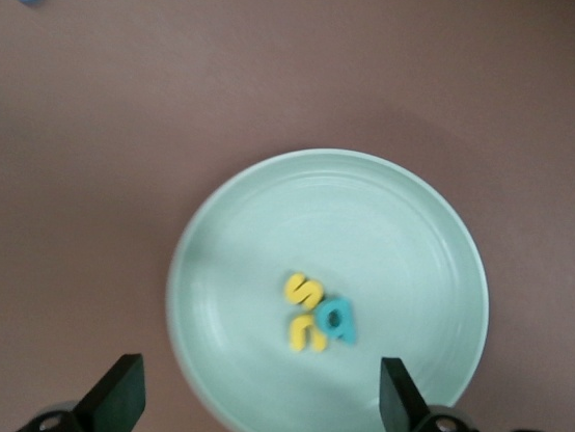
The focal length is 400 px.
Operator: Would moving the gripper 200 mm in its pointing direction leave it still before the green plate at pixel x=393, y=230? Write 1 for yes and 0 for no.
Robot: 0
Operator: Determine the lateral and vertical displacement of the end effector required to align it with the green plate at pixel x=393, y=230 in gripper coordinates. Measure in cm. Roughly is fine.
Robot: 8 right, 4 up
